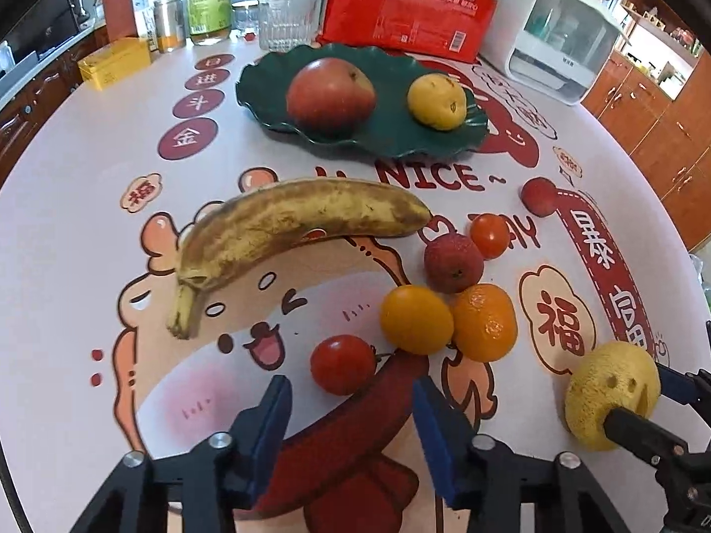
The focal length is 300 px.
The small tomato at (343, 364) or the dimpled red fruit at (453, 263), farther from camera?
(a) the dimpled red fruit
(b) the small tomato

a

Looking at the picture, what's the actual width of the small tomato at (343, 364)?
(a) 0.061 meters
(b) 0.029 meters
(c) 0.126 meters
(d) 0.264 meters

b

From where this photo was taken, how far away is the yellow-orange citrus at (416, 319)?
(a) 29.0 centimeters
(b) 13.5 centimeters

b

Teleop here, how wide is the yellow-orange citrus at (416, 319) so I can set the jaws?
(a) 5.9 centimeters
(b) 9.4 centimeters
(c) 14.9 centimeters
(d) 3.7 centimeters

d

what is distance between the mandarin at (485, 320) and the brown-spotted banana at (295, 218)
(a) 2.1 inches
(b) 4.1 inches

b

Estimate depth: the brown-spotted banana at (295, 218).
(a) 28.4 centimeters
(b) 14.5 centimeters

b

